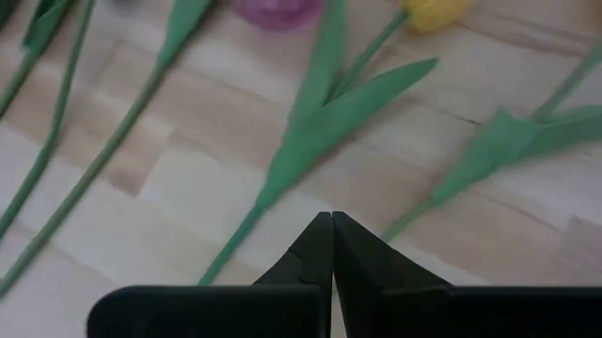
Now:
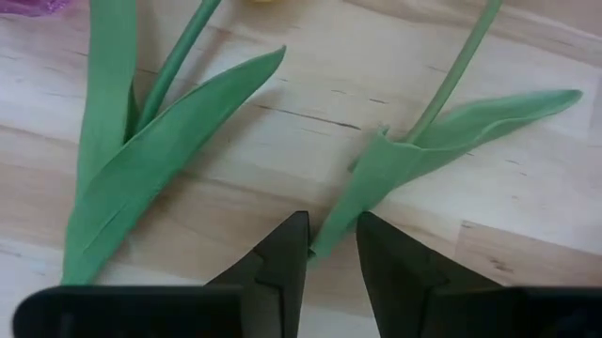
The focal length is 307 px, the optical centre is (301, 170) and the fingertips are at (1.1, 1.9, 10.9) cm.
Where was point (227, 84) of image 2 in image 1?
[395, 77]
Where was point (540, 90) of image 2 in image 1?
out of view
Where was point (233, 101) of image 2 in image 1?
[396, 90]
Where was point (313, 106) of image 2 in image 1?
[450, 105]
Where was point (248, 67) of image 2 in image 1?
[410, 67]
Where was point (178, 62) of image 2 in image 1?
[360, 64]
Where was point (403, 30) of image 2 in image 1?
[530, 57]
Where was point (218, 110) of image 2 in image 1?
[385, 93]
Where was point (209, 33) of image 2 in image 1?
[380, 50]
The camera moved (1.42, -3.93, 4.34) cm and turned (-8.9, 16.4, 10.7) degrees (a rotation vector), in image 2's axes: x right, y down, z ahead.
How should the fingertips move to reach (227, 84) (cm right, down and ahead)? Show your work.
Same point in image 1: (395, 77)
Lens distortion: small
With the camera's turn undone = (395, 77) rotated by (8.9, -16.4, -10.7) degrees = (284, 18)
Parallax in y = 18 − 84 = -66 px
Pixels from centre = 18 − 170 = -152 px
Depth = (focal length × move down − pixels from centre × move ahead) ÷ parallax = (307 × (-3.93) − (-152) × 4.34) ÷ (-66) = (-1206.51 − (-659.68)) ÷ (-66) = -546.83 ÷ (-66) = 8.3 cm
Right of the camera = (x − centre x) × depth ÷ focal length = (227 − 301) × 8.3 ÷ 307 = -2.0 cm
Down from the camera = (y − centre y) × depth ÷ focal length = (84 − 170) × 8.3 ÷ 307 = -2.3 cm
Offset = (right, down, depth) − fingertips = (-2.0, -2.3, 8.3) − (1.1, 1.9, 10.9) = (-3.1, -4.2, -2.6) cm
Is that point where the fingertips would close? no
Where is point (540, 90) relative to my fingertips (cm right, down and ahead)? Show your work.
Same point in image 1: out of view, so can't triangulate
Estimated depth ≈ 11.3 cm
Right of the camera = (x − centre x) × depth ÷ focal length = (540 − 301) × 11.3 ÷ 307 = 8.8 cm
Down from the camera = (y − centre y) × depth ÷ focal length = (90 − 170) × 11.3 ÷ 307 = -2.9 cm
Offset = (right, down, depth) − fingertips = (8.8, -2.9, 11.3) − (1.1, 1.9, 10.9) = (7.7, -4.8, 0.4) cm
Is that point where the fingertips would close? no
